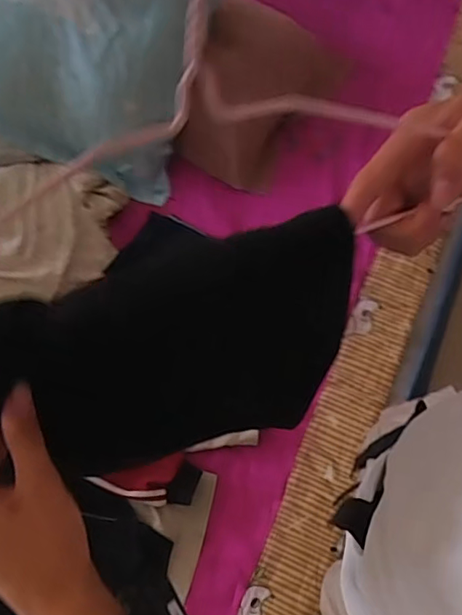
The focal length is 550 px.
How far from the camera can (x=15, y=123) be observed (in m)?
1.26

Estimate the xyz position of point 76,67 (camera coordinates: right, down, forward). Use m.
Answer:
(-0.304, -0.455, 1.246)

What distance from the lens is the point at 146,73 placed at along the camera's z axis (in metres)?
1.28

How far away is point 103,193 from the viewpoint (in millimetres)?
1267

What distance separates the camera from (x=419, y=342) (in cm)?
114.3

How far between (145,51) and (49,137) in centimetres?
26.2

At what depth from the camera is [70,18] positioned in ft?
3.98

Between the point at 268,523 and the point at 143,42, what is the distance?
0.99 meters

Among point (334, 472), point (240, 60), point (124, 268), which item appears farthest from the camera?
point (240, 60)

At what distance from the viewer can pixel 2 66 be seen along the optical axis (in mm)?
1217

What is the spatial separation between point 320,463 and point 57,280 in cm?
64.8

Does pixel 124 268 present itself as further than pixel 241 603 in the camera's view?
Yes

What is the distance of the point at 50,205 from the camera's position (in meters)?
1.20

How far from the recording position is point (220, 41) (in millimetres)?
1354

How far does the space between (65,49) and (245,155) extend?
1.308ft

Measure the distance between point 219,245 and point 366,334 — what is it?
37.6 cm

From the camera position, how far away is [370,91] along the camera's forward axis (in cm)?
155.2

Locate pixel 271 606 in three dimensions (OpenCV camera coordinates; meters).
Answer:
(0.073, 0.533, 0.894)

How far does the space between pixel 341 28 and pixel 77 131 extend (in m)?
0.66

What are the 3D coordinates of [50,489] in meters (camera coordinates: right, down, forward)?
(-0.107, 0.109, 0.317)

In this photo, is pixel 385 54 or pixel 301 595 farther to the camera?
pixel 385 54

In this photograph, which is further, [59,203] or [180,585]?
[59,203]

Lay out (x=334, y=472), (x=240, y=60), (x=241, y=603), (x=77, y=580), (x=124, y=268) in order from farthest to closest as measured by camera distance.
1. (x=240, y=60)
2. (x=124, y=268)
3. (x=334, y=472)
4. (x=241, y=603)
5. (x=77, y=580)
